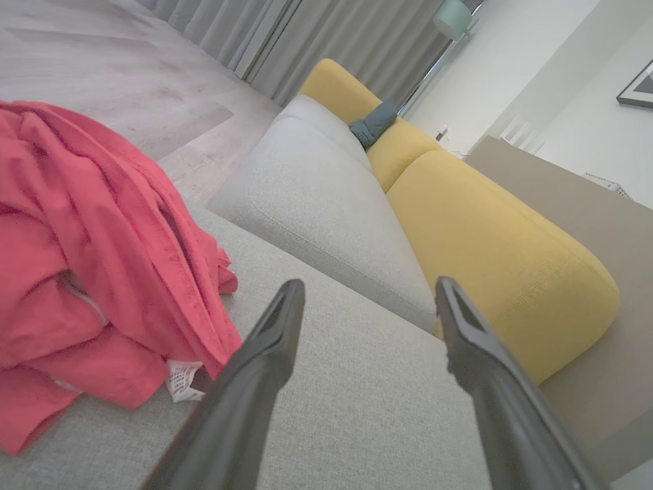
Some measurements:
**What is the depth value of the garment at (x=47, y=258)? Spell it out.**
one hundred eighty-three millimetres

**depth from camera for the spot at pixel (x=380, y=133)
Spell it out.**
two thousand three hundred eighty-four millimetres

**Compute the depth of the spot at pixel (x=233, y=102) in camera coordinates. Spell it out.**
two thousand five hundred twenty-three millimetres

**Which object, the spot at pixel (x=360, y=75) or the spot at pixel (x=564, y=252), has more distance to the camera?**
the spot at pixel (x=360, y=75)

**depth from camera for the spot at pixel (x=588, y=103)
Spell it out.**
one thousand six hundred twenty-seven millimetres

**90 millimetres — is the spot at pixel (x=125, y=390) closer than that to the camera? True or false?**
false

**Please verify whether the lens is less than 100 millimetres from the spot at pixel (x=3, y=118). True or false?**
false

